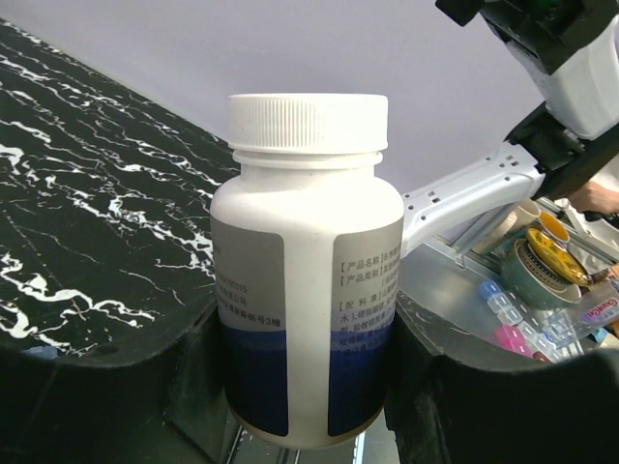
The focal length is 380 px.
Operator: Tell me the distance between the camera and the point at [78, 24]. Report lengths in inches. Just the number.
Robot: 26.3
Operator: How far are the point at [358, 226] and the point at [78, 24] from each other (inches)? Just the number.
Robot: 32.2
Operator: What's the z-distance of the point at [394, 80] from the camera (inches)? Just the number.
Robot: 24.6
Operator: farther from camera: the point at [413, 428] or the point at [251, 69]?
Robot: point at [251, 69]
Operator: Report the point-to-point distance between the point at [251, 69] and the point at [22, 288]. Report lengths in inches. Just the number.
Robot: 19.1
Operator: Could you estimate how far the point at [358, 226] is from the camera (inches)? Just the number.
Robot: 3.2
Operator: Find the distance between the point at [22, 288] and the camera. Report lengths in inches. Just the number.
Robot: 14.0
Operator: How far into the scene is the point at [35, 107], counting from the camera (inches)? Just the number.
Robot: 20.5
